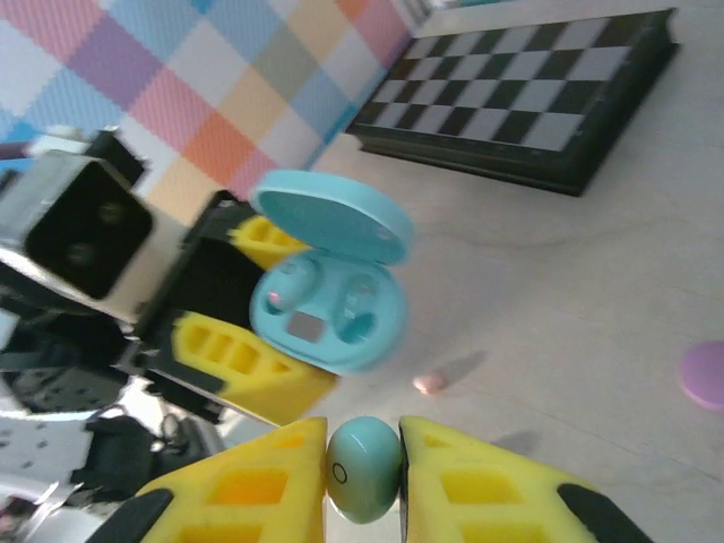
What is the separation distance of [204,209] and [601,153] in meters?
0.352

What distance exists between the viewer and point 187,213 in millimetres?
712

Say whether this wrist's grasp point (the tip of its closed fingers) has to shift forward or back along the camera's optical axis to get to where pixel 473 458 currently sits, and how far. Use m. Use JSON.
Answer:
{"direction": "back", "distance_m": 0.022}

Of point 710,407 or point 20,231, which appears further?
point 710,407

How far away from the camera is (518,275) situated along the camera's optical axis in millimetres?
402

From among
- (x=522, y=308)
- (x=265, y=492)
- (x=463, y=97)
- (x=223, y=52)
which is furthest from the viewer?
(x=223, y=52)

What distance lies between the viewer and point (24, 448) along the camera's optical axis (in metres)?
0.380

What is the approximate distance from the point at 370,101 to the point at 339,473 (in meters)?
0.628

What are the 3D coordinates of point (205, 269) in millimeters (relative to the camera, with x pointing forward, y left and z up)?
(202, 69, 1)

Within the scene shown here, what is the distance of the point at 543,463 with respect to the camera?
31.5 cm

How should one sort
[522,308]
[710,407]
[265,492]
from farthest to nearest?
[522,308], [710,407], [265,492]

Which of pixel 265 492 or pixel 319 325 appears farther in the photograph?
pixel 319 325

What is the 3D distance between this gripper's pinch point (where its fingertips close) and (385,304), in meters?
0.055

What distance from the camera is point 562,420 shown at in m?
0.321

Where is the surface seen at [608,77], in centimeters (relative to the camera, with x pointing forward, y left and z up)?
(39.8, -22.7, 17.7)

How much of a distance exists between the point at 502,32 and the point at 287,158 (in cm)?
39.4

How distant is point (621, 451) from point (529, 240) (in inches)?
7.58

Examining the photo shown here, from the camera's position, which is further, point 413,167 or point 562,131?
point 413,167

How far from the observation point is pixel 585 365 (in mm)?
330

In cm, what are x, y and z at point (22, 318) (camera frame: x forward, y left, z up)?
(24.3, 18.5, -2.5)

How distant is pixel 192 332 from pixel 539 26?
515mm

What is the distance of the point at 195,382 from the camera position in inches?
6.15

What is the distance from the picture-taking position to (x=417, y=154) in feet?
1.795

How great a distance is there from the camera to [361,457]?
8.2 centimetres

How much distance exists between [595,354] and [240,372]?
11.07 inches

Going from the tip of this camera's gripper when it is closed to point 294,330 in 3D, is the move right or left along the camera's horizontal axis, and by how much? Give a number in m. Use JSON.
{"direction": "left", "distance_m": 0.022}

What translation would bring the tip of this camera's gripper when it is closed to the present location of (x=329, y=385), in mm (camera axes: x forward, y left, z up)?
(62, 11, -4)
